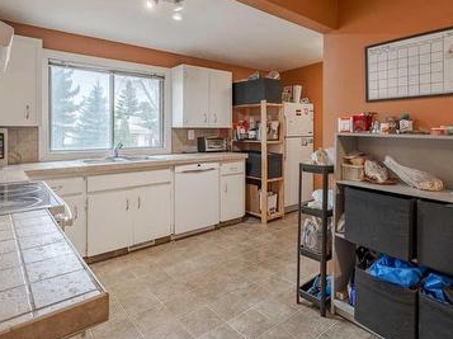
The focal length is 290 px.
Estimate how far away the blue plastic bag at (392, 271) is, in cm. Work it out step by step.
Endpoints: (371, 263), (421, 280)
Physical span ≈ 28.5 cm
Span in the image = √((421 - 371)² + (280 - 263)²) = 53 px
Distance = focal length · physical span / span in the image = 290 · 28.5 / 53 = 155.9 cm
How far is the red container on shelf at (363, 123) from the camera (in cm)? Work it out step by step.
Endpoints: (352, 121), (374, 121)
Physical span ≈ 13.6 cm
Span in the image = 374 - 352 = 22 px
Distance = focal length · physical span / span in the image = 290 · 13.6 / 22 = 179.3 cm
